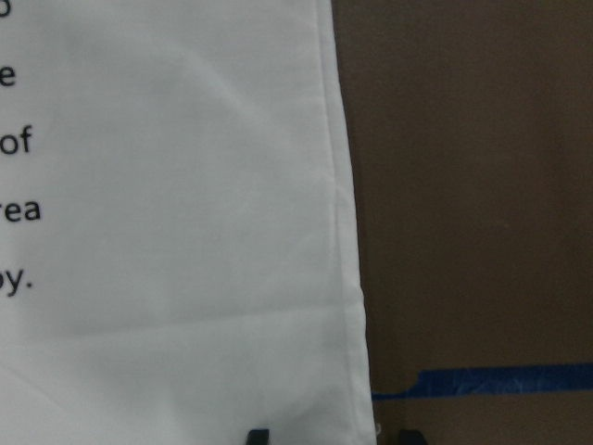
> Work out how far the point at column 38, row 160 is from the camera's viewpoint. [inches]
5.6
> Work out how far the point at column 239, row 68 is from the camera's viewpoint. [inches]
5.7
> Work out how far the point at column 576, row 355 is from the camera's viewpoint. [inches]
6.2
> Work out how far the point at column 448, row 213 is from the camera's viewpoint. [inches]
6.0
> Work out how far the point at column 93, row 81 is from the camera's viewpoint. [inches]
5.6
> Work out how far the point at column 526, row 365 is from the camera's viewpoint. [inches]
6.1
